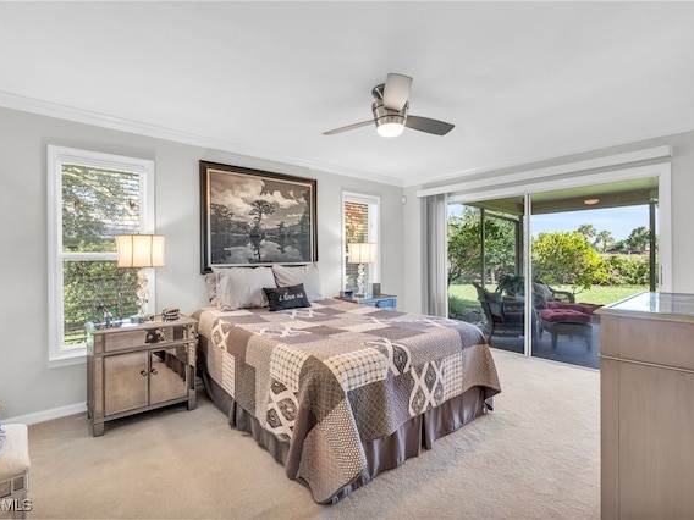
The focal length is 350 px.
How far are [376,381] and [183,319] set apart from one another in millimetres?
1882

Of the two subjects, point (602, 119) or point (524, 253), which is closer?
point (602, 119)

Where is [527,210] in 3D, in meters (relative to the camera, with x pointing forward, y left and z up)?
(4.55, -2.30, 0.63)

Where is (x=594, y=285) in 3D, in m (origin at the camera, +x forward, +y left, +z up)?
(4.15, -2.87, -0.29)

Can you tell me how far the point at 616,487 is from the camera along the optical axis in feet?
5.18

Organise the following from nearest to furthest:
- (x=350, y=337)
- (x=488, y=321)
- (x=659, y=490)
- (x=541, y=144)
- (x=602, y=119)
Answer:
1. (x=659, y=490)
2. (x=350, y=337)
3. (x=602, y=119)
4. (x=541, y=144)
5. (x=488, y=321)

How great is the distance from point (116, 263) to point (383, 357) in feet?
8.41

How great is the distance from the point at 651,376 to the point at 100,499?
2732 millimetres

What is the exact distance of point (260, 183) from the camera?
13.3ft

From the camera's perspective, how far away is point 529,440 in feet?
8.19

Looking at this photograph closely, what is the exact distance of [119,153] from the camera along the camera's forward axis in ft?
10.2

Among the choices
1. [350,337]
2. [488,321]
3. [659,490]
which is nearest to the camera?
[659,490]

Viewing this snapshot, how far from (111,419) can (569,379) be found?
4255mm

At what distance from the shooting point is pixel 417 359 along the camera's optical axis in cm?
229

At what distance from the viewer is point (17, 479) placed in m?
1.36

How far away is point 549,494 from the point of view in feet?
6.34

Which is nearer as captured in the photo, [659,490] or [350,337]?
[659,490]

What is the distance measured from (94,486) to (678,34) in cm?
418

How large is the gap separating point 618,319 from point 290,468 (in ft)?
5.83

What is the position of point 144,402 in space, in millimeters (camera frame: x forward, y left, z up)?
(2696, 1585, -1113)

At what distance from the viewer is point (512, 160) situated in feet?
14.7

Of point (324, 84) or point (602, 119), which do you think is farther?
point (602, 119)

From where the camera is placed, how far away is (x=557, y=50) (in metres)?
2.16
